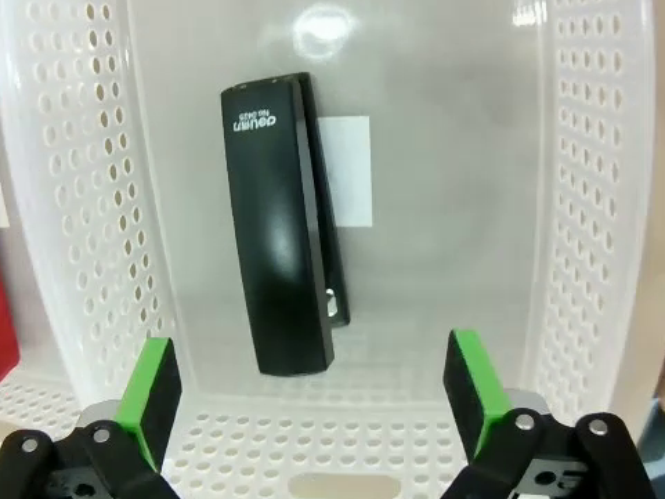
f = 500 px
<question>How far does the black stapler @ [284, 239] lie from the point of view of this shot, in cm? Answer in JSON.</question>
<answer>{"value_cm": 17.8}</answer>
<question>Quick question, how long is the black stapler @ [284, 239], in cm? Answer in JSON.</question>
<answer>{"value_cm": 11.1}</answer>
